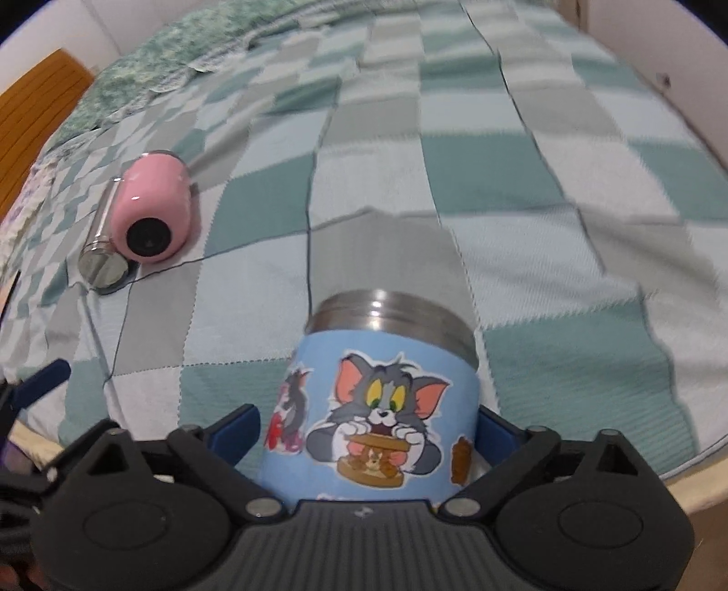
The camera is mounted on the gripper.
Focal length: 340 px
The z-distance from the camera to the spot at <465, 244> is 20 cm.
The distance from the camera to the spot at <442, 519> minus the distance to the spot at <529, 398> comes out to -10 cm.
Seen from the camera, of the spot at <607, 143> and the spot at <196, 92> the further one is the spot at <196, 92>.
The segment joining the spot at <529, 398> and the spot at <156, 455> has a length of 16 cm.
